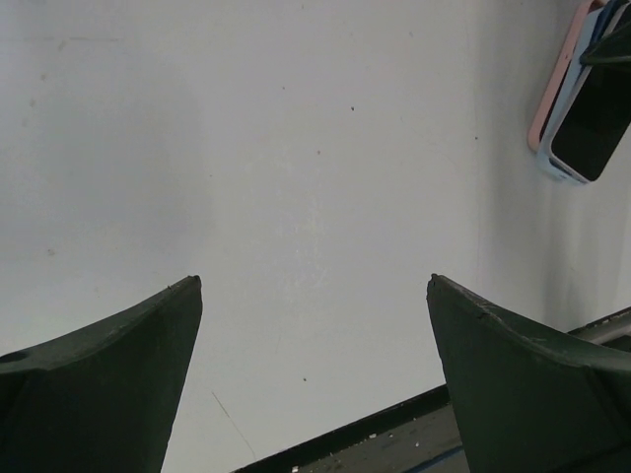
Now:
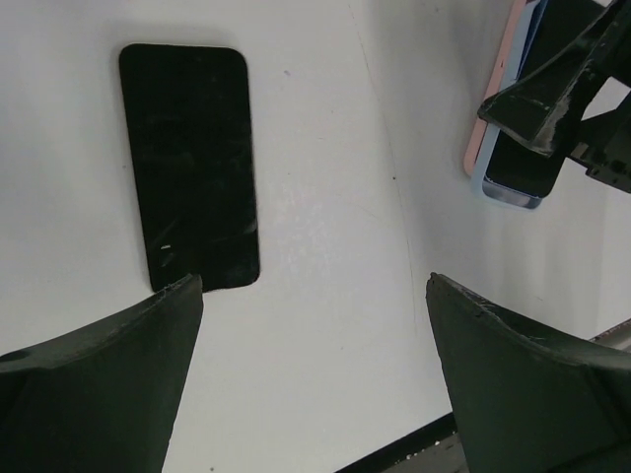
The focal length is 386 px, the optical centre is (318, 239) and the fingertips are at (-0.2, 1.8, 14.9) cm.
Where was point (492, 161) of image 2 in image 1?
[557, 136]
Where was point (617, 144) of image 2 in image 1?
out of view
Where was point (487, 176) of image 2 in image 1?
[552, 150]
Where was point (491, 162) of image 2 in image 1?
[556, 137]
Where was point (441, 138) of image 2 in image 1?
[514, 114]
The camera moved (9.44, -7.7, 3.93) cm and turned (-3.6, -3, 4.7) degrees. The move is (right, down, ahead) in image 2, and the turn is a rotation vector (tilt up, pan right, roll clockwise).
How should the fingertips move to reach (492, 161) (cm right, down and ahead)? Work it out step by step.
Match in image 1: (557, 136)
Lens distortion: small
Corrected for the turn = (557, 136) rotated by (3.6, 3, -4.7) degrees = (580, 84)
Disparity in x = 580 - 492 = 88 px
Pixels from centre = 580 - 318 = 262 px
Depth = (focal length * move right - pixels from centre * move ahead) / disparity = (386 * 9.44 - 262 * 3.93) / 88 = (3643.84 - 1029.66) / 88 = 2614.18 / 88 = 29.7 cm
Right of the camera = (x - centre x) * depth / focal length = (492 - 318) * 29.7 / 386 = 13.4 cm
Down from the camera = (y - centre y) * depth / focal length = (161 - 239) * 29.7 / 386 = -6.0 cm
Offset = (right, down, depth) - fingertips = (13.4, -6.0, 29.7) - (-0.2, 1.8, 14.9) = (13.6, -7.8, 14.8) cm
Would the fingertips close on that exact spot? no
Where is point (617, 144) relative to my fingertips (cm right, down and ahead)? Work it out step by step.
Match in image 1: out of view, so can't triangulate
Estimated depth ~ 21.7 cm
Right of the camera ~ 17.0 cm
Down from the camera ~ -5.4 cm
Offset = (right, down, depth) - fingertips = (17.0, -5.4, 21.7) - (-0.2, 1.8, 14.9) = (17.2, -7.2, 6.8) cm
Would the fingertips close on that exact spot? no
